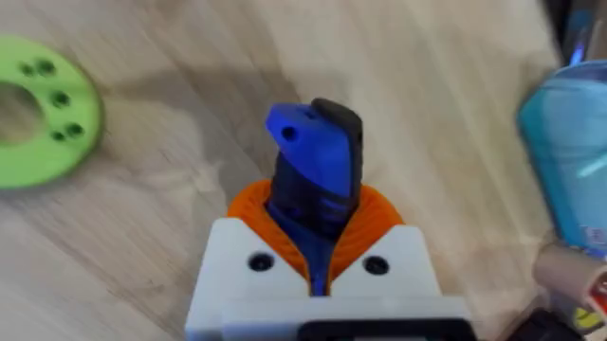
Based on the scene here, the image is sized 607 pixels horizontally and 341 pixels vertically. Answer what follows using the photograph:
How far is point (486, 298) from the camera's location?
1.299ft

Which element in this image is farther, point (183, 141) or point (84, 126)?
point (183, 141)

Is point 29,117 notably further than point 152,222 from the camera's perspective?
No

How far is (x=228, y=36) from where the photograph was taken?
0.785ft

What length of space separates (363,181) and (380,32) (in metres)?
0.123

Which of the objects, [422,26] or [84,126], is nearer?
[84,126]

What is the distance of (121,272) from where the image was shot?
0.246 meters

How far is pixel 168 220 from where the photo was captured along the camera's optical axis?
250mm

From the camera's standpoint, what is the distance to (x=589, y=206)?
34.7 cm

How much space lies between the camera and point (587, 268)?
36.5 cm

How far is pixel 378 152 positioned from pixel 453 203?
106mm

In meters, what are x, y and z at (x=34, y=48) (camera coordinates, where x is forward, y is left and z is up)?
(0.188, 0.148, 0.064)

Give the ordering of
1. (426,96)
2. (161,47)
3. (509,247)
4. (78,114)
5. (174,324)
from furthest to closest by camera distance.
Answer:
(509,247) > (426,96) > (174,324) > (161,47) > (78,114)

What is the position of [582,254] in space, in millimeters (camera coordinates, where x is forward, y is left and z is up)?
(385, -306, -99)

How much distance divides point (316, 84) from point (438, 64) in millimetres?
117

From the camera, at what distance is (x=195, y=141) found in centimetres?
24.5

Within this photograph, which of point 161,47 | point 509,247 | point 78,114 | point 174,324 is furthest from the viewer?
point 509,247

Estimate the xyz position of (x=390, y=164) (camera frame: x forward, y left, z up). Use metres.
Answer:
(0.307, -0.073, 0.001)

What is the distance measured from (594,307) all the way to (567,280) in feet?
0.105

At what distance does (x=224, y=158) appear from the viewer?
0.835 feet

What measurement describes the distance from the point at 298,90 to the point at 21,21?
0.564ft

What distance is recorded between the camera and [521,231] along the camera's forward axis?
389mm

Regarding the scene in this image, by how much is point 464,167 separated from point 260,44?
0.739 ft
